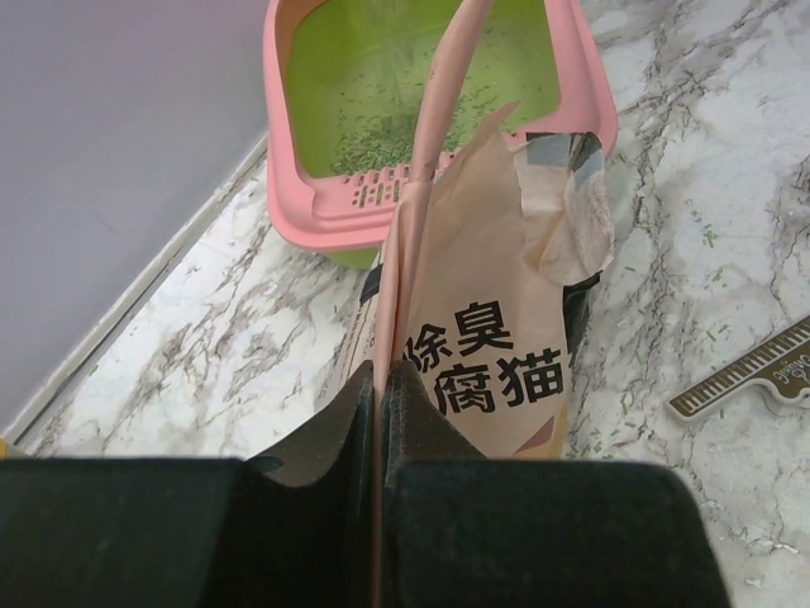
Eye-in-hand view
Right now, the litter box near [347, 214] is 236 mm from the gripper tips.
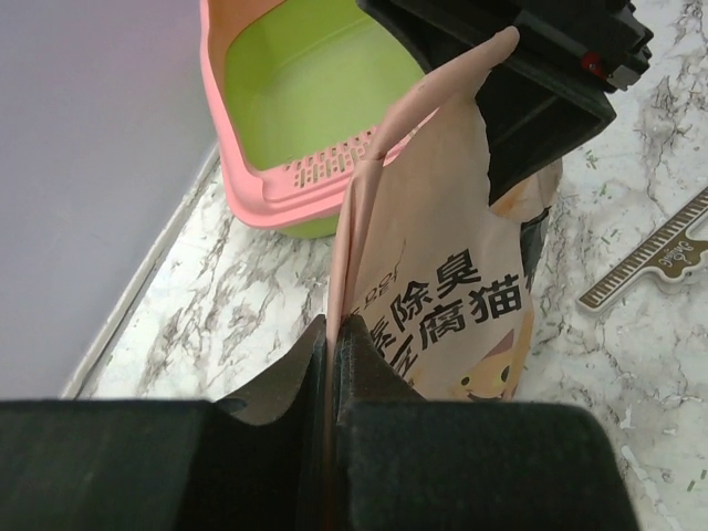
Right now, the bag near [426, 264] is 52 mm from the gripper tips.
